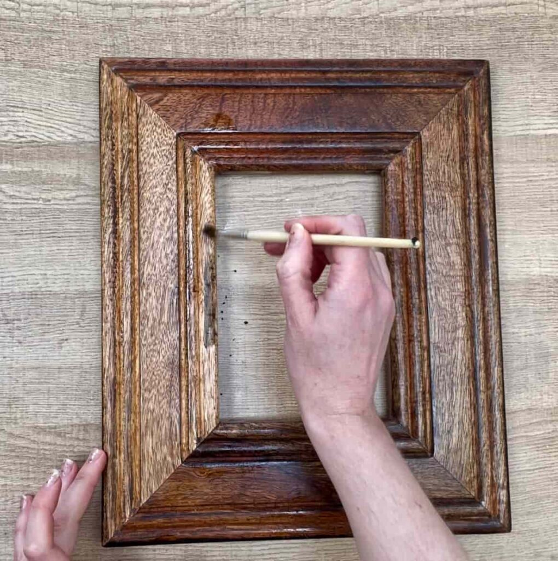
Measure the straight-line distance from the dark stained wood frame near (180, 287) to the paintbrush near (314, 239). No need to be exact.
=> Best guess: 12cm.
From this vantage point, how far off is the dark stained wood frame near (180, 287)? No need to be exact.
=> Approximately 63cm.
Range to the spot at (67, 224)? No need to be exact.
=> The spot at (67, 224) sits about 65cm away.
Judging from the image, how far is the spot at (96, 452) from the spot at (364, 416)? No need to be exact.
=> Best guess: 20cm.
